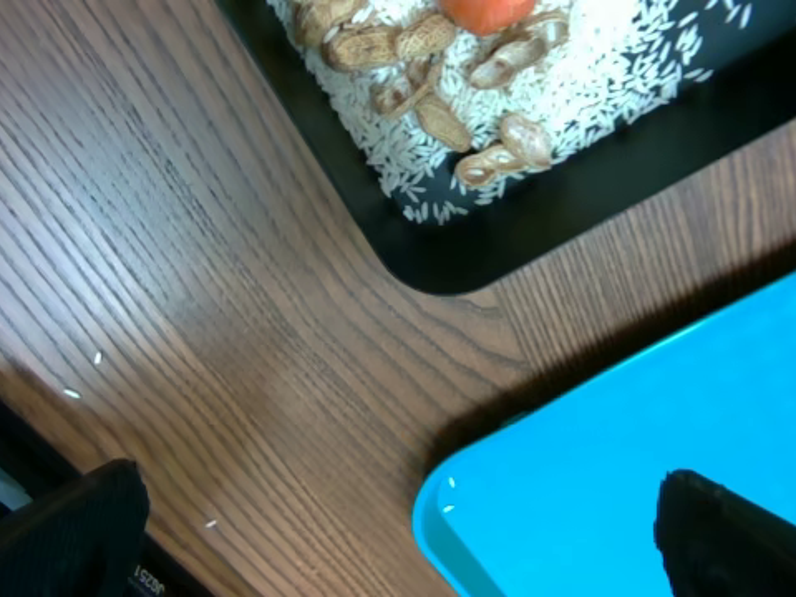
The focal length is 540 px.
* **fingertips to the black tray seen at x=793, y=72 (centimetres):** 18.0
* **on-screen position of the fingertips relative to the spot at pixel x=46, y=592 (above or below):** above
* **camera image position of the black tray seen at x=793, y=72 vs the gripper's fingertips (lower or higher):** higher
